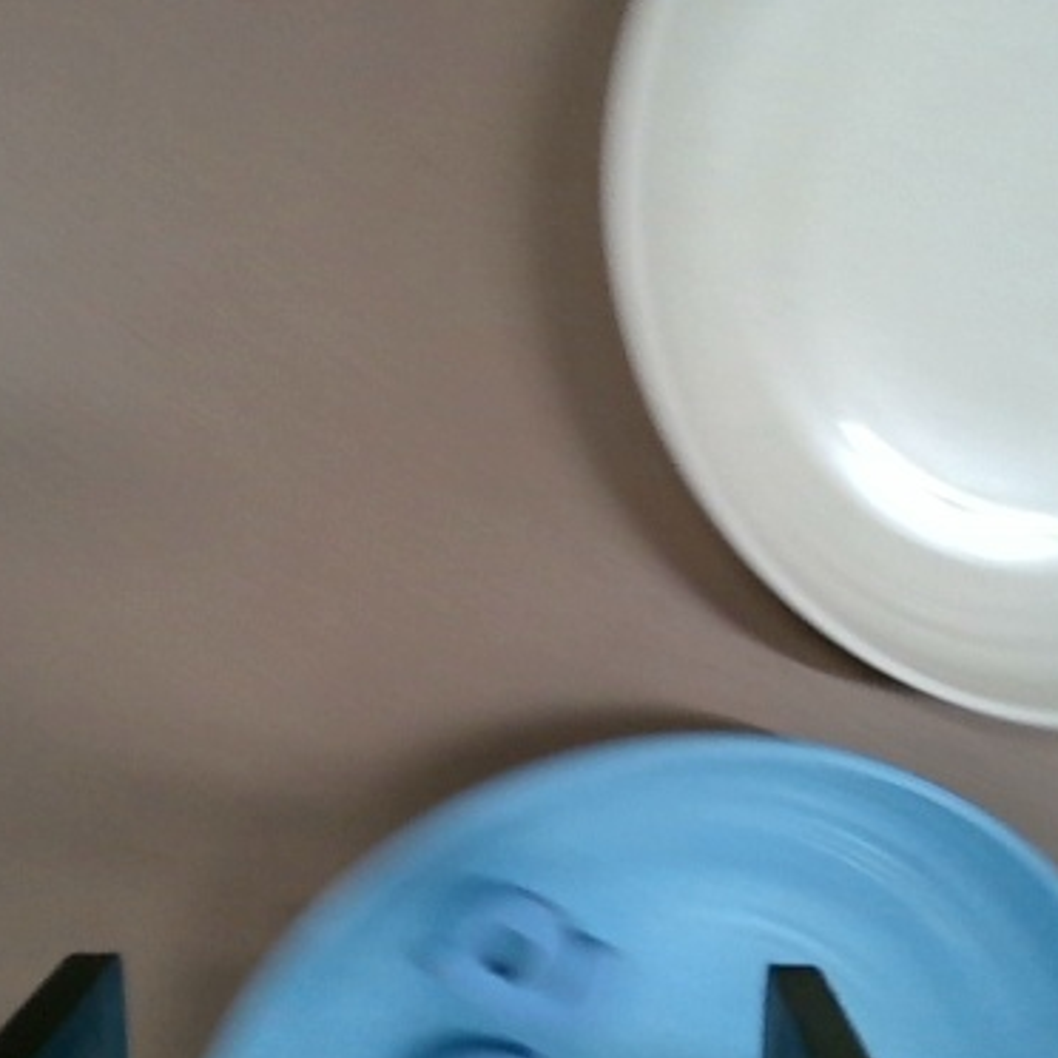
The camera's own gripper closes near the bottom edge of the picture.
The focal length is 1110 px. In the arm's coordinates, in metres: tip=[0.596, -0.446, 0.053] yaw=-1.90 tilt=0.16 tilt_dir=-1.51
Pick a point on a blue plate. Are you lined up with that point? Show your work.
Blue plate: pixel (567, 937)
Spot straight below the gripper: (425, 919)
Gap right in the picture ≈ 0.028 m
Gap up in the picture ≈ -0.006 m
Picture right, in the arm's axes = (cos(yaw), sin(yaw)) = (cos(-1.90), sin(-1.90)) = (-0.323, -0.946)
Picture up, in the arm's axes = (-sin(yaw), cos(yaw)) = (0.946, -0.323)
Move = gap right × picture right + gap up × picture up = 0.028 × (-0.323, -0.946) + (-0.006) × (0.946, -0.323) = (-0.015, -0.025) m
Target = tip + move = (0.596, -0.446) + (-0.015, -0.025) = (0.581, -0.471) m
Length of the move = √((-0.015)² + (-0.025)²) = 0.029 m
Lined up (within 0.02 m)? 0.029 ≥ 0.02, so no
